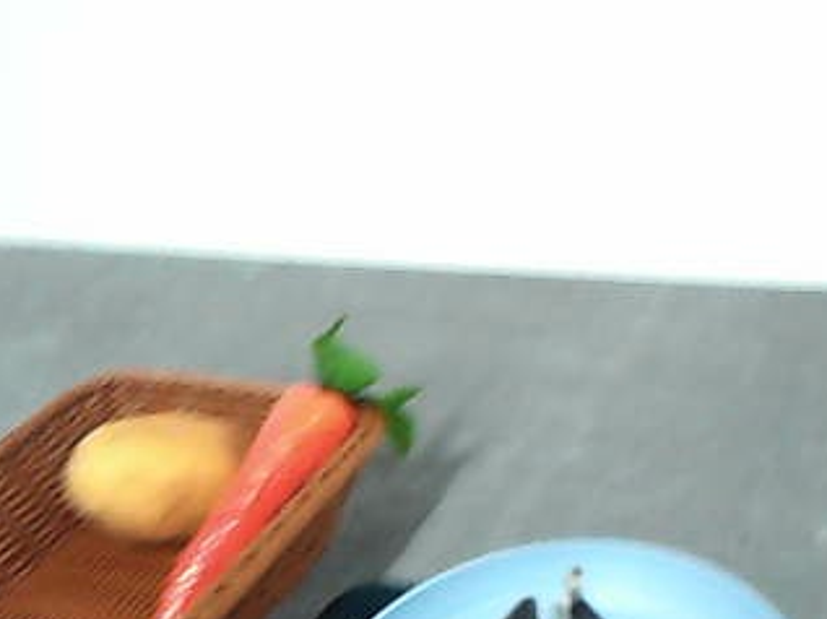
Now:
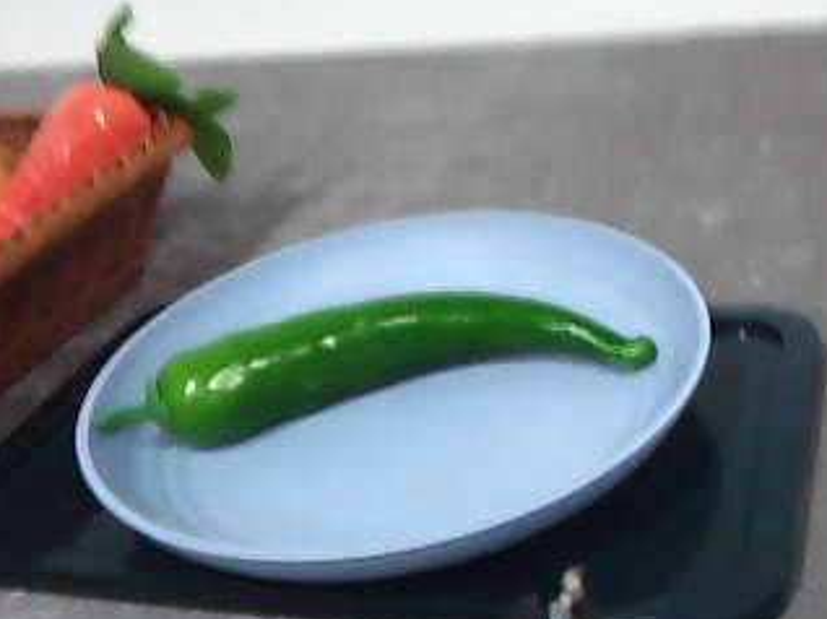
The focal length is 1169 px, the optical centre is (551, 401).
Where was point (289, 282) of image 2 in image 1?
[467, 608]
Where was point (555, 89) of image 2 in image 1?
[688, 346]
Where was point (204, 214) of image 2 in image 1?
[380, 469]
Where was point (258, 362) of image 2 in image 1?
out of view
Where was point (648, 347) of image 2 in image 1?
out of view
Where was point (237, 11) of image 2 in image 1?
[408, 229]
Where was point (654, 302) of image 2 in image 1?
out of view
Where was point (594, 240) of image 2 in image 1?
[724, 591]
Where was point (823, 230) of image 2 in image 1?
out of view
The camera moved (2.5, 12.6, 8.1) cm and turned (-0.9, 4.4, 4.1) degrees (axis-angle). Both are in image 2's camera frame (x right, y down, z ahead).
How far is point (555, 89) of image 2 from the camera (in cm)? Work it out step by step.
Match in image 1: (688, 346)
Lens distortion: small
With the camera's turn undone = (688, 346) rotated by (0.9, -4.4, -4.1) degrees = (593, 322)
Disparity in y = 322 - 89 = 233 px
Pixels from centre = 322 - 401 = -79 px
Depth = (focal length * move down - pixels from centre * move ahead) / disparity = (1169 * 12.6 - (-79) * 8.1) / 233 = (14729.4 - (-639.9)) / 233 = 15369.3 / 233 = 66.0 cm
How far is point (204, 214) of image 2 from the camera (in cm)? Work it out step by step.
Match in image 1: (380, 469)
Lens distortion: small
With the camera's turn undone = (380, 469) rotated by (0.9, -4.4, -4.1) degrees = (292, 467)
Disparity in y = 467 - 214 = 253 px
Pixels from centre = 467 - 401 = 66 px
Depth = (focal length * move down - pixels from centre * move ahead) / disparity = (1169 * 12.6 - 66 * 8.1) / 253 = (14729.4 - 534.6) / 253 = 14194.8 / 253 = 56.1 cm
